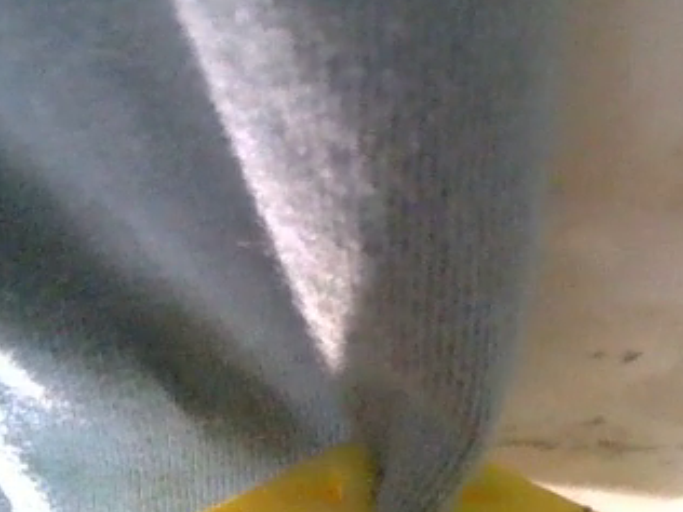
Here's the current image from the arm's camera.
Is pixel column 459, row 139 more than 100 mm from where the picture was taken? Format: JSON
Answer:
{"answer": false}
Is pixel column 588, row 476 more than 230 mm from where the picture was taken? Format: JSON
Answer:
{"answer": false}
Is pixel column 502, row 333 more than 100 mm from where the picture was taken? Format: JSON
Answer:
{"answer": false}
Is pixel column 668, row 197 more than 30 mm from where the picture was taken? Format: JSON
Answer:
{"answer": true}
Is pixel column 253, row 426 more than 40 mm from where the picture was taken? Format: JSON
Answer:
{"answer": true}
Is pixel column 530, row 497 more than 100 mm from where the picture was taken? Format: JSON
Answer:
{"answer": false}
